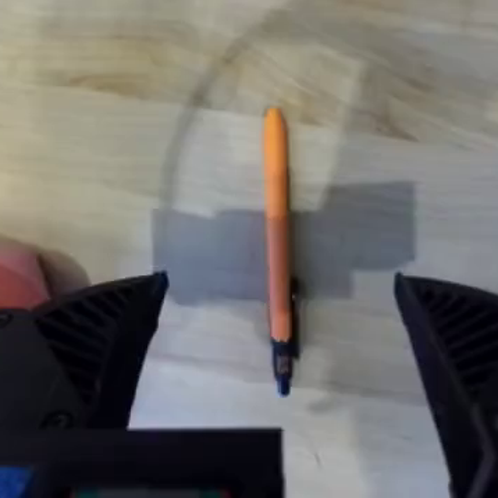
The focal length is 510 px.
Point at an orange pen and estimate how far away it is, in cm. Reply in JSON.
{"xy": [280, 295], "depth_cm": 25.1}
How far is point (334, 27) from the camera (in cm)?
22.3
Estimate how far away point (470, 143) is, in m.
0.23
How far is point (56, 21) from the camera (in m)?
0.23
